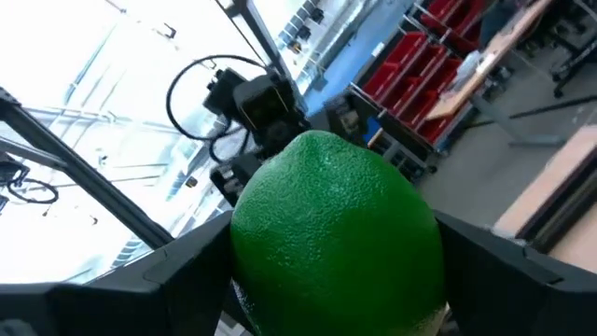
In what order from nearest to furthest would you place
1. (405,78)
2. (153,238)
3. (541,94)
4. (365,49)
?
(153,238) < (541,94) < (405,78) < (365,49)

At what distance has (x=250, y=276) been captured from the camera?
83 millimetres

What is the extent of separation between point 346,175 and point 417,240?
26 millimetres

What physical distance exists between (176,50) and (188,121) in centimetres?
116.6

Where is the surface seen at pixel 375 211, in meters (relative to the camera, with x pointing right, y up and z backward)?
(0.020, -0.011, -0.079)

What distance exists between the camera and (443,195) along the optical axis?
131.90 inches

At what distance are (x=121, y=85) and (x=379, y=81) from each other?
322.2cm

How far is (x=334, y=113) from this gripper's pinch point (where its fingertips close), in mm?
222

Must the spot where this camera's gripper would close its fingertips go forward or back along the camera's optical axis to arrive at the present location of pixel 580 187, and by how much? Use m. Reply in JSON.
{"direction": "forward", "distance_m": 0.425}

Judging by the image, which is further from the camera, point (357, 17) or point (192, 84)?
point (357, 17)

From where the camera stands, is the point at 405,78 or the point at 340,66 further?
the point at 340,66

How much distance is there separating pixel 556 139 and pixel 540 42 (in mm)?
1020

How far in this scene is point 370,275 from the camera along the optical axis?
0.247 feet

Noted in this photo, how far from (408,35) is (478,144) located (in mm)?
1884

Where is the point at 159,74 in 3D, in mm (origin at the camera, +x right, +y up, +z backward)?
(-1418, 966, -3018)

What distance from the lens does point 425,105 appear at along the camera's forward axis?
4144 mm

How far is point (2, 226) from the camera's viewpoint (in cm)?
231.8

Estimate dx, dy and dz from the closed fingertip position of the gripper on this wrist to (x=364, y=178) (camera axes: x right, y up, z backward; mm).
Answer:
(7, 16, 26)

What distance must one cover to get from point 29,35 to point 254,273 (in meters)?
2.65

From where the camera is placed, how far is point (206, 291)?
0.08 metres

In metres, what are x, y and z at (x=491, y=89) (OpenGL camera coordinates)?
(2.684, 1.135, -4.190)

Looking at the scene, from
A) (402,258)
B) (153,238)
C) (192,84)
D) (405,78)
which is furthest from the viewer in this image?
(405,78)

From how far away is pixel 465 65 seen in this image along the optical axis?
2.50 m

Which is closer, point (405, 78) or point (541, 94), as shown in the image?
point (541, 94)

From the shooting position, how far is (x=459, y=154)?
12.407 feet

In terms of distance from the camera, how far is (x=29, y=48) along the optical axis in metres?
1.95

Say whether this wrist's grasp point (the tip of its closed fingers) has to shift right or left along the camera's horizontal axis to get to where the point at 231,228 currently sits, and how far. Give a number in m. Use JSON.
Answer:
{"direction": "left", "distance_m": 0.031}
